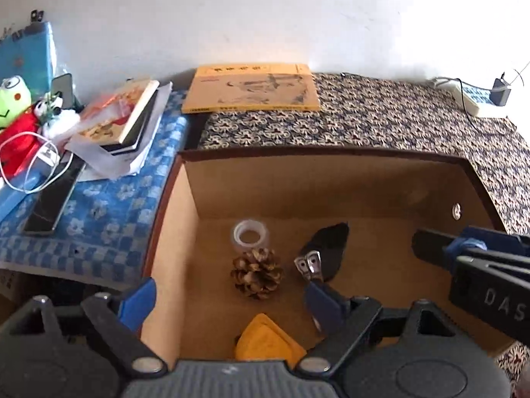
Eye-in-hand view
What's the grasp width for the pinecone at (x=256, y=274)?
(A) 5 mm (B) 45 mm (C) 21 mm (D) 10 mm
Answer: (B) 45 mm
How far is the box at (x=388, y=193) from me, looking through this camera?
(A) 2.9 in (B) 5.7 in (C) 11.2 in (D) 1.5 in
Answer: (C) 11.2 in
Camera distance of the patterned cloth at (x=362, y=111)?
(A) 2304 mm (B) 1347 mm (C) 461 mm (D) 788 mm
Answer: (C) 461 mm
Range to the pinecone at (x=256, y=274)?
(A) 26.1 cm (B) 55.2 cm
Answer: (A) 26.1 cm
